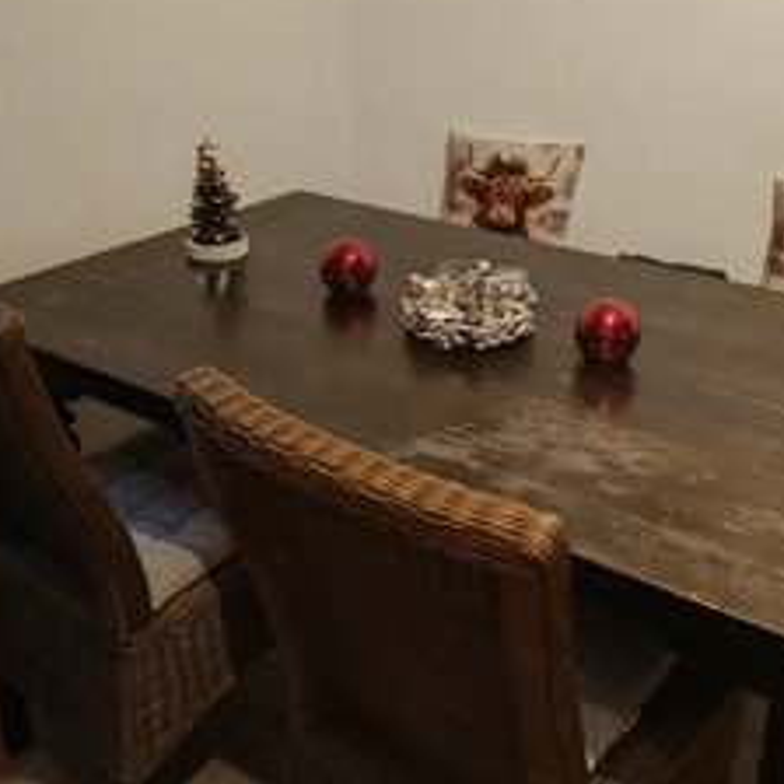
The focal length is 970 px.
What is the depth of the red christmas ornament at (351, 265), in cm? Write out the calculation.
Edges: (348, 238), (348, 299)
Physical size ≈ 11.1 cm
Size in pixels = 299 - 238 = 61 px
Distance = focal length * physical size / size in pixels = 970 * 11.1 / 61 = 176.5 cm
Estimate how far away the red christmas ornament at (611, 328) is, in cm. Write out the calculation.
Edges: (574, 331), (642, 331)
Physical size ≈ 10.8 cm
Size in pixels = 642 - 574 = 68 px
Distance = focal length * physical size / size in pixels = 970 * 10.8 / 68 = 154.1 cm
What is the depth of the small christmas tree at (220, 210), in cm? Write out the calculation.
Edges: (198, 144), (225, 264)
Physical size ≈ 24.7 cm
Size in pixels = sqrt((225 - 198)^2 + (264 - 144)^2) = 123 px
Distance = focal length * physical size / size in pixels = 970 * 24.7 / 123 = 194.8 cm
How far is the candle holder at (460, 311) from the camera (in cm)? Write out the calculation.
Edges: (400, 304), (537, 304)
Physical size ≈ 23.6 cm
Size in pixels = 537 - 400 = 137 px
Distance = focal length * physical size / size in pixels = 970 * 23.6 / 137 = 167.1 cm
